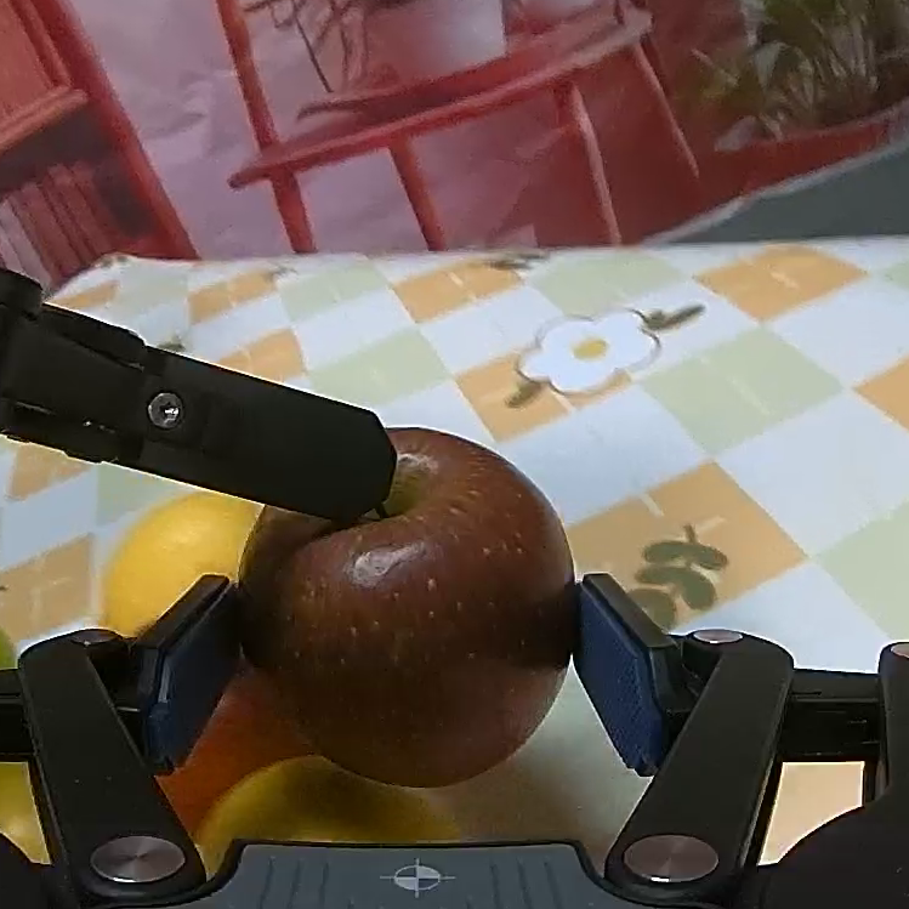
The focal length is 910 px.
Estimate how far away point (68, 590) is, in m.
0.339
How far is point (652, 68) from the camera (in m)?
0.895
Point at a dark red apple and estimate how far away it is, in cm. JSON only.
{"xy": [418, 636], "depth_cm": 12.3}
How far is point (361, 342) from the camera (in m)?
0.423
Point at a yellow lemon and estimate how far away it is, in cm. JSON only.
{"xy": [296, 800], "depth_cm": 16.1}
